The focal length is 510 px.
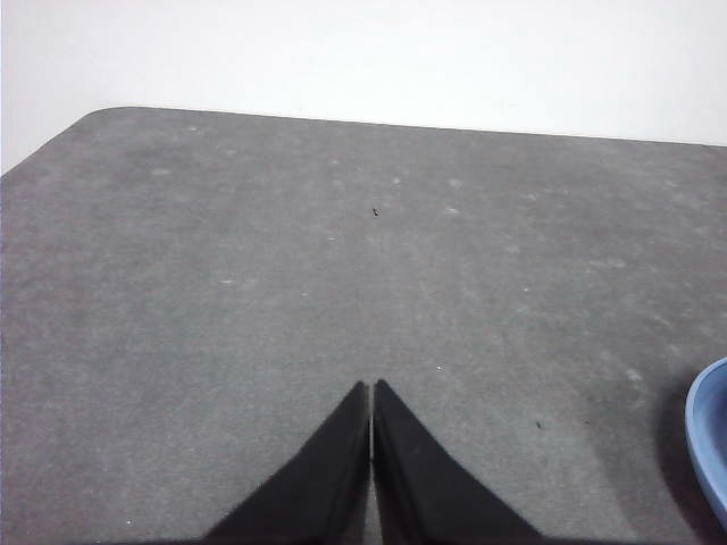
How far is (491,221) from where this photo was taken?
1.575ft

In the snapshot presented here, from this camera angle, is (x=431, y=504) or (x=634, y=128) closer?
(x=431, y=504)

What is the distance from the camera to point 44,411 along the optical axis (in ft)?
0.84

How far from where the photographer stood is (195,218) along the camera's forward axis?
435 millimetres

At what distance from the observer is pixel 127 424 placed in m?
0.25

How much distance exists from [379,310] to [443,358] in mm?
58

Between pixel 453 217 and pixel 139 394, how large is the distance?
31.2cm

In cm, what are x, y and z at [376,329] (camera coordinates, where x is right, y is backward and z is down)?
(0.3, -33.2, 3.7)

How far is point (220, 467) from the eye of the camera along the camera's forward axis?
0.24 metres

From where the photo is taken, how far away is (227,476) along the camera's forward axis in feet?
0.77

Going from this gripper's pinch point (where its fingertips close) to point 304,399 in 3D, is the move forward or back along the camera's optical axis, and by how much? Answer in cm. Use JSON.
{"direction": "forward", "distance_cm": 15.3}

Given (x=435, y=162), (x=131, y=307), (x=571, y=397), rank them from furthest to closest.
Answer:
(x=435, y=162)
(x=131, y=307)
(x=571, y=397)

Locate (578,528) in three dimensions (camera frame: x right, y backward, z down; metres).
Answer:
(0.091, -0.228, 0.113)

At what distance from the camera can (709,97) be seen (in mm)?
722

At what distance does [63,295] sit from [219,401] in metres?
0.14

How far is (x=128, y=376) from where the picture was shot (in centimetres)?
28.0

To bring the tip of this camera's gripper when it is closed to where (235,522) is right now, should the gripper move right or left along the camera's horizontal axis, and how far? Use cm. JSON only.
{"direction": "left", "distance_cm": 1.9}

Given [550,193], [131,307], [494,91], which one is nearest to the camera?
[131,307]

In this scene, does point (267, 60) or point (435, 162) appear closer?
point (435, 162)

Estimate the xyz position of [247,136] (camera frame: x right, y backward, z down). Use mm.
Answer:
(-149, -616, -163)

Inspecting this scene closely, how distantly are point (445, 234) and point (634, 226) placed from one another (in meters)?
0.20

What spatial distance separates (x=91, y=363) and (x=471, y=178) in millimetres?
415

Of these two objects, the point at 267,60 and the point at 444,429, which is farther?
the point at 267,60

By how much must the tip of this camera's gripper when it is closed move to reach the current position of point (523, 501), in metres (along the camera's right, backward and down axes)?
(0.068, -0.114, 0.075)

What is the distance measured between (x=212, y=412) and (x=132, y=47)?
0.55 metres

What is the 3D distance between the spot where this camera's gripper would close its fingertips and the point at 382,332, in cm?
20.8

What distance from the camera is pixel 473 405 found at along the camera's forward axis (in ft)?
0.93
